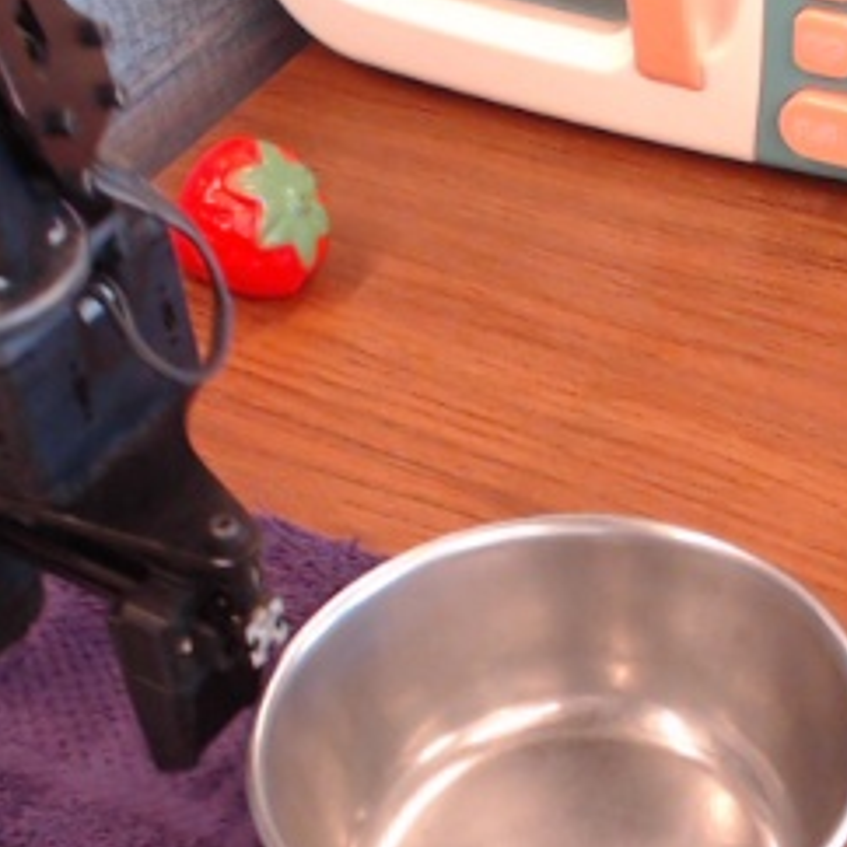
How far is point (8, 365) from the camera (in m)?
0.360
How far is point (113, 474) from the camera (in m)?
0.390
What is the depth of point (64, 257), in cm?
36.0
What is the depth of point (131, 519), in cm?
38.1
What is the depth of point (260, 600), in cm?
39.2
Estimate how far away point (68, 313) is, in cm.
36.9
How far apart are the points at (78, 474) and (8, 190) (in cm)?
6.0
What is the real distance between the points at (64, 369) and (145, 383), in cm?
2.3
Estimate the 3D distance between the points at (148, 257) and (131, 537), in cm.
5.1
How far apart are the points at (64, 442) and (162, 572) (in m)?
0.031
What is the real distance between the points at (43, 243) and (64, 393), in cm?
2.8
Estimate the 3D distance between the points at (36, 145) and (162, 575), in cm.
8.9
